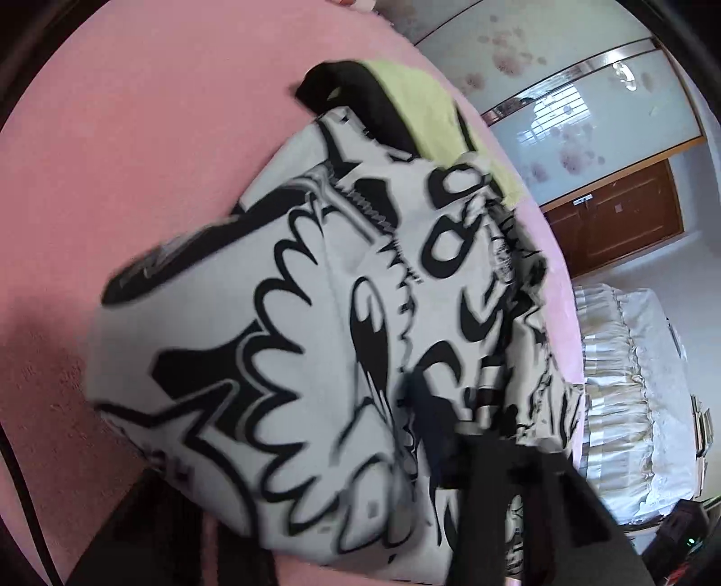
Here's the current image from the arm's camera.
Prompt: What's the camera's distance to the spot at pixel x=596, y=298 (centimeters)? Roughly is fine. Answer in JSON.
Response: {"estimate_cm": 134}

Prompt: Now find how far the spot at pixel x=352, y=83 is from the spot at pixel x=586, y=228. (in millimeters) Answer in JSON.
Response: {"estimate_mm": 2916}

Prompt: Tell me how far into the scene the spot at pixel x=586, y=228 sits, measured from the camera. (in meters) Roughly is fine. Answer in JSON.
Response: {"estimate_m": 1.96}

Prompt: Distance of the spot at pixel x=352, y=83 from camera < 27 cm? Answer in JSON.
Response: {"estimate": true}

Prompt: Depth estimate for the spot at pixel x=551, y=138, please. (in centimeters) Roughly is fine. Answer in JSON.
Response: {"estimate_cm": 128}

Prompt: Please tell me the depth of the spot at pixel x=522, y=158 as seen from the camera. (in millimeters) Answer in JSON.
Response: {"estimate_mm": 1487}

